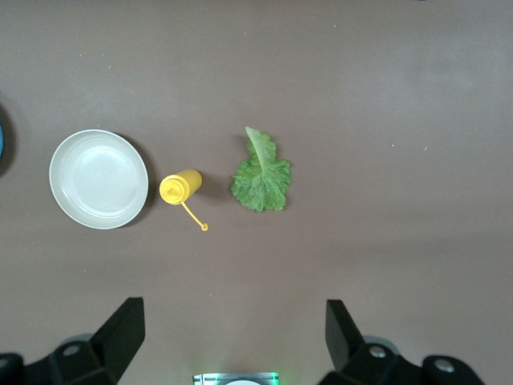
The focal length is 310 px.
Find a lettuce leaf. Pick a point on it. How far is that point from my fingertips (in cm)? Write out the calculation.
Where the fingertips would meet: pixel (238, 306), depth ≈ 16.4 cm
Lettuce leaf: pixel (262, 173), depth ≈ 59.9 cm
Ahead = object depth - fingertip depth = 59.9 - 16.4 = 43.5 cm
Right of the fingertips ≈ 1.9 cm
Down from the fingertips ≈ -9.9 cm
Straight-line distance = √(ahead² + right² + down²) = √(43.5² + 1.9² + (-9.9)²) = 44.7 cm
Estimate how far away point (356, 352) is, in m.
0.11
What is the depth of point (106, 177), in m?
0.63
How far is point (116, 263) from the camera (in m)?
0.67
